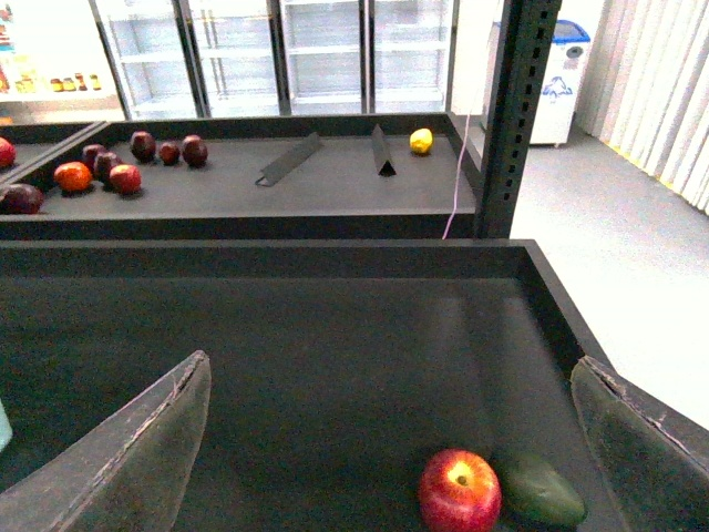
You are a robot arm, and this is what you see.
Moving forward 11 cm along where it's aimed, does the hand stay short of the green fruit located at (x=537, y=493)? Reply YES or NO. -> YES
In this wrist-cam shot, should you move up or down to point straight at the green fruit located at (x=537, y=493)? -> To point straight at the green fruit located at (x=537, y=493), the robot's hand shifts in its camera picture down.
In the left-right direction, how far is the green fruit located at (x=537, y=493) from the fingers, in centimeters? -> The arm's lateral step to align the jaws with the green fruit located at (x=537, y=493) is 17.3 cm to the right.
